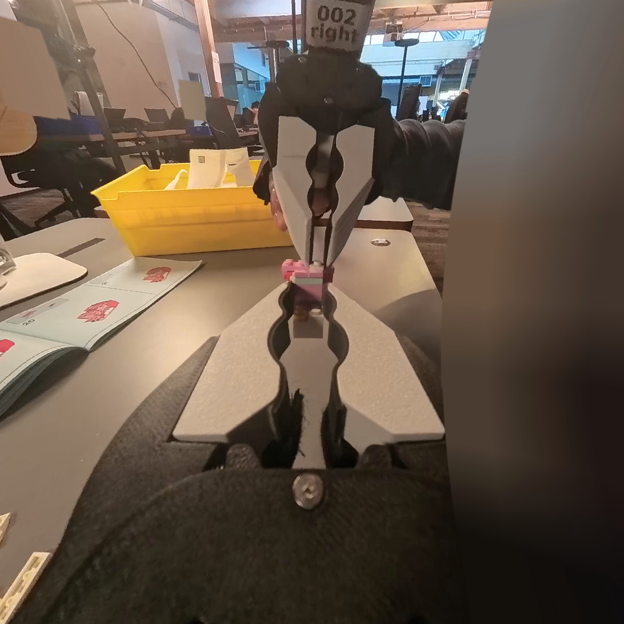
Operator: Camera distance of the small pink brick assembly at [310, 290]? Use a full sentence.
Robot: Relative to the camera, the small pink brick assembly at [310, 290] sits at a depth of 14.5 cm.
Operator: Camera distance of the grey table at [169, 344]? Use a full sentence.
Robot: Relative to the camera, the grey table at [169, 344] sits at a depth of 25.7 cm.
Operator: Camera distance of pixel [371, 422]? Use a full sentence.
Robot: Relative to the camera, pixel [371, 422] sits at a depth of 6.6 cm.
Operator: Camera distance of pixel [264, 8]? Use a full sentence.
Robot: Relative to the camera, pixel [264, 8] sits at a depth of 446.0 cm.
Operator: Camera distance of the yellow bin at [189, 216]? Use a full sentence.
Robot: Relative to the camera, the yellow bin at [189, 216] sits at a depth of 39.4 cm.
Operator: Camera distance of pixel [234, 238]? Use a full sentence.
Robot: Relative to the camera, pixel [234, 238] sits at a depth of 42.9 cm.
